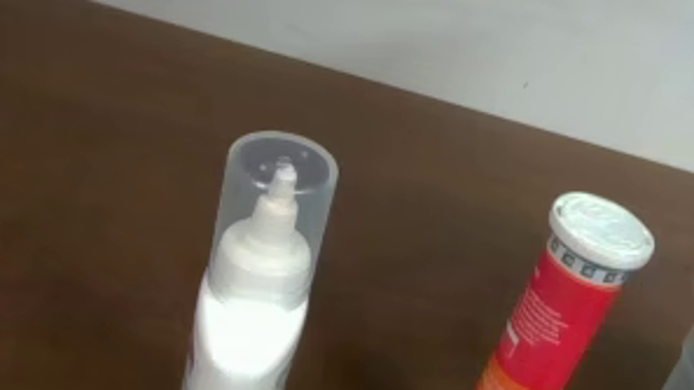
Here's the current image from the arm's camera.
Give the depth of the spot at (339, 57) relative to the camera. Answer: 62 cm
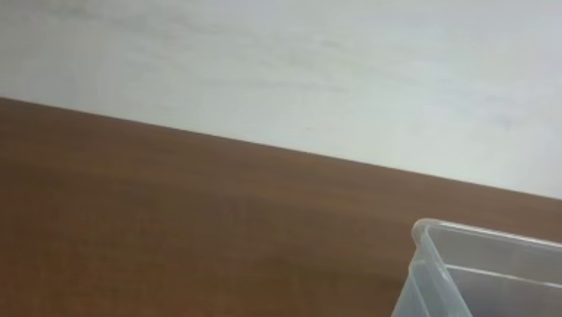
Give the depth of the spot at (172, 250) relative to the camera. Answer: 39 cm
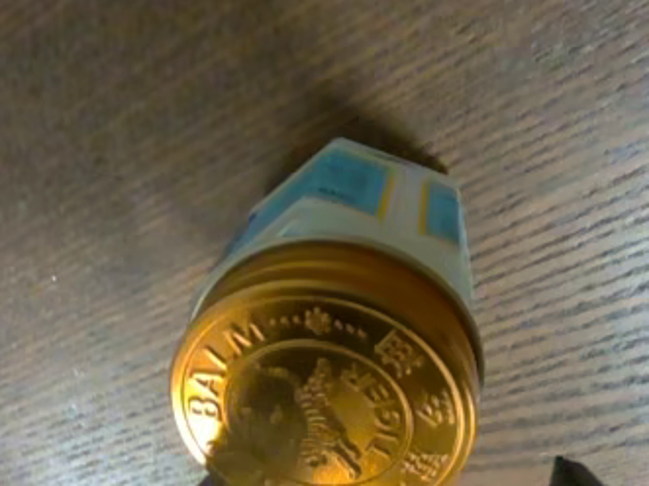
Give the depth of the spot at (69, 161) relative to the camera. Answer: 13 cm
